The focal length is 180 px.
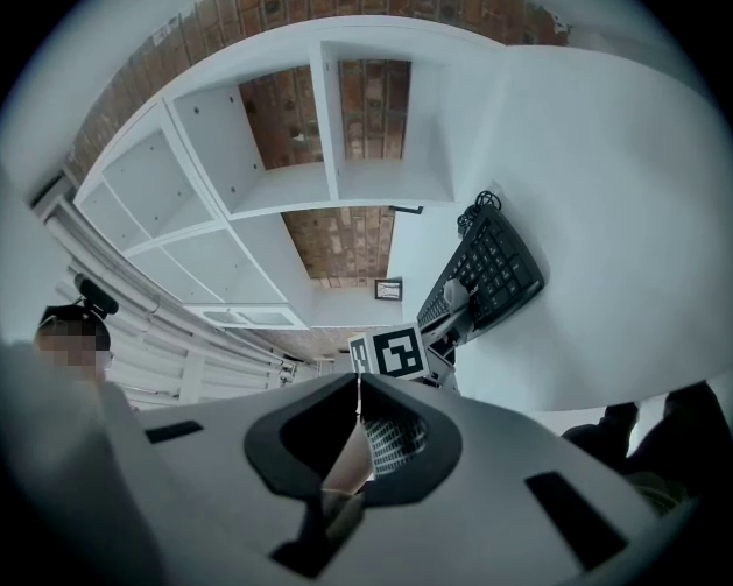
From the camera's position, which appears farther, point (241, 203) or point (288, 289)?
point (288, 289)

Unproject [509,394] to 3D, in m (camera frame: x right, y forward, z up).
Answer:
(0.207, 0.196, -0.146)

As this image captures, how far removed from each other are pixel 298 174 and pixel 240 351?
2375mm

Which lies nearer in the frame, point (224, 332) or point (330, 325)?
point (330, 325)

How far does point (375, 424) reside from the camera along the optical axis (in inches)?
3.56

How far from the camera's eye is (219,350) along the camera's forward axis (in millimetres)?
1629

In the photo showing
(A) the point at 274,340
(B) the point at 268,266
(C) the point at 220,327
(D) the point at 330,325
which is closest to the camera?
(B) the point at 268,266

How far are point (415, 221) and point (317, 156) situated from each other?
0.41 m

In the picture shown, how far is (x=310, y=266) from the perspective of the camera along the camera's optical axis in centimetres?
97.1

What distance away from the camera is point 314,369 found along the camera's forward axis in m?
3.72

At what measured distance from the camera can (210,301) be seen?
0.69m

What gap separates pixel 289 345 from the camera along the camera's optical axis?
2.79m

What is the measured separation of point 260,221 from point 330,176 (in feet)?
1.06

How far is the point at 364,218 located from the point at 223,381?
2767mm

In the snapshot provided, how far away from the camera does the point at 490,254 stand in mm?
221

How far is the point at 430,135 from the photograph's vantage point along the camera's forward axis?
356 mm

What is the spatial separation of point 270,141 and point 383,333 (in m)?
0.64

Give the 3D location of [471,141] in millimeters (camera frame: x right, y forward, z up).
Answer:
(185, 227, 264)

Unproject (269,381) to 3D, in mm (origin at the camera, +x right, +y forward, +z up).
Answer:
(-1928, 3068, -1787)

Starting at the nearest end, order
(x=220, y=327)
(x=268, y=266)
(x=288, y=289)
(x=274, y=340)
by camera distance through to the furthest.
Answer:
(x=268, y=266), (x=288, y=289), (x=220, y=327), (x=274, y=340)

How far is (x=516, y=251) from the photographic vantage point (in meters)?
0.17

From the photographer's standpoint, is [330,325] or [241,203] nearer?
[241,203]

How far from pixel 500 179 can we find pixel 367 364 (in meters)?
0.31
